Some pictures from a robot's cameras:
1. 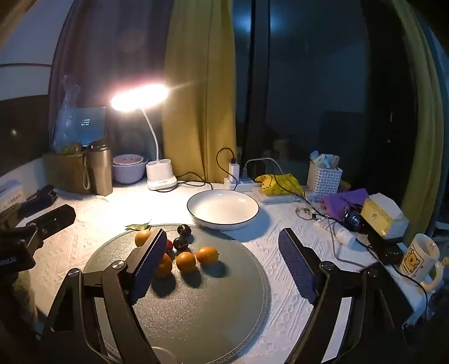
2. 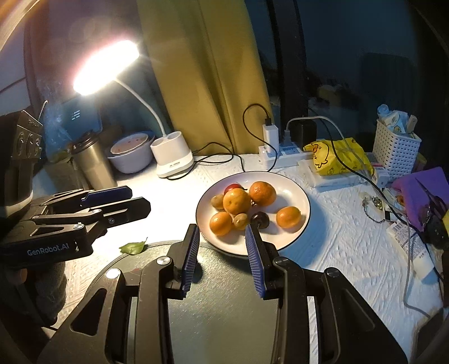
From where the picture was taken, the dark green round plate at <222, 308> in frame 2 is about 0.165 m away.
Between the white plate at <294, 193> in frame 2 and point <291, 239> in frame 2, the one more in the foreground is point <291, 239> in frame 2.
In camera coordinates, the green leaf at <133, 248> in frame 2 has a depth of 0.251 m.
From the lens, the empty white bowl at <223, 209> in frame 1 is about 0.450 m away.
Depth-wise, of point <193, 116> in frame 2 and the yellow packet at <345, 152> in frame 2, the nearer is the yellow packet at <345, 152> in frame 2.
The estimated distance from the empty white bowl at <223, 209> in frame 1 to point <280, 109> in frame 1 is 0.441 m.
